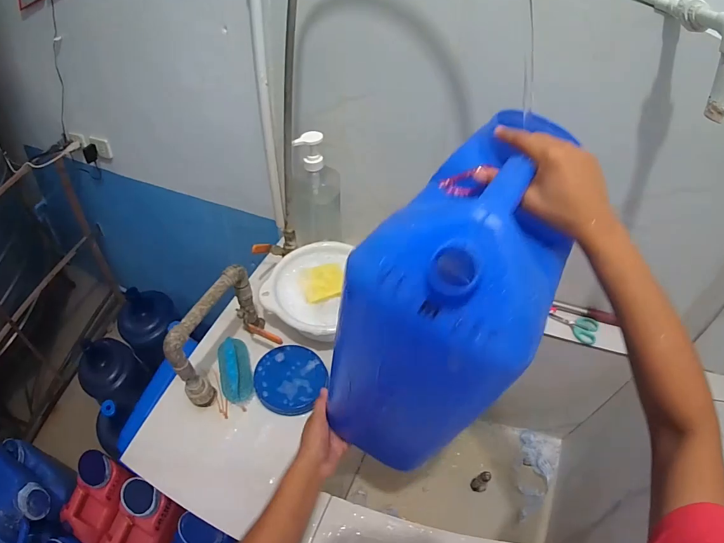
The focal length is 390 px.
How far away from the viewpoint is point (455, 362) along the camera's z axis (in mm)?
270

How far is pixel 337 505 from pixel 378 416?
0.205 metres

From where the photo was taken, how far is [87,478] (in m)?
0.812

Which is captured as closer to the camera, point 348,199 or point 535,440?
point 348,199

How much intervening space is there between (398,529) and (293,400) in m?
0.253

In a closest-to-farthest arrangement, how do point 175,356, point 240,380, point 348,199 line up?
point 175,356 → point 240,380 → point 348,199

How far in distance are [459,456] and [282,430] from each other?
573 millimetres

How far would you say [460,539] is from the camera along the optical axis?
1.465 feet

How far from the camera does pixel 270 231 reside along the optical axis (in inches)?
36.15

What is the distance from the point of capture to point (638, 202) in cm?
51.4

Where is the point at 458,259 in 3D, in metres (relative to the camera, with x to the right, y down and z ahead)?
(0.060, -0.007, 0.240)

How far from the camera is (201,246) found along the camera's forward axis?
42.95 inches

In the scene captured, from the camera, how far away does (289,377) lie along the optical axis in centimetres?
61.1

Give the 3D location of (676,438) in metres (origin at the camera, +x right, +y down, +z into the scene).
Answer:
(0.257, 0.149, 0.226)

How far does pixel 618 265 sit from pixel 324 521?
1.607 feet

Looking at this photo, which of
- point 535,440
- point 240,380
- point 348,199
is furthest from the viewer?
point 535,440

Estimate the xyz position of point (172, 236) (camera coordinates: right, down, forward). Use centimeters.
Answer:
(-60.2, -10.1, 113.0)

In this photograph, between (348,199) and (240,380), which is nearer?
(240,380)

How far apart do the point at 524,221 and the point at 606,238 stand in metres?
0.077

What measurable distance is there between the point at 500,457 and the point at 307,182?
821 millimetres

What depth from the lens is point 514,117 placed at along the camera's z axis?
15.07 inches

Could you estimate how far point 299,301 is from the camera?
0.681 m
